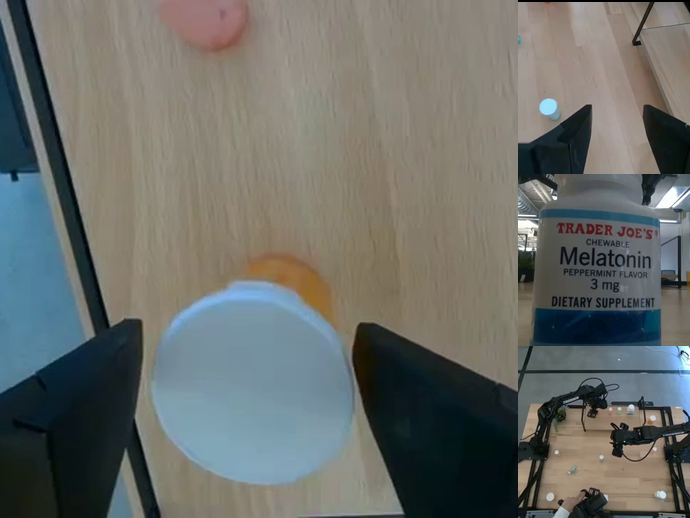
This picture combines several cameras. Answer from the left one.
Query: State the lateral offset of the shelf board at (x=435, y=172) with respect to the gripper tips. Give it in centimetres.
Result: right 6.0 cm
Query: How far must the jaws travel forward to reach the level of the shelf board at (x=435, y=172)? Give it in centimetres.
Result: 4.9 cm
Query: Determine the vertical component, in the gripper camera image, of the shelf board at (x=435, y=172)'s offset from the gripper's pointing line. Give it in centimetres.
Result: up 3.3 cm
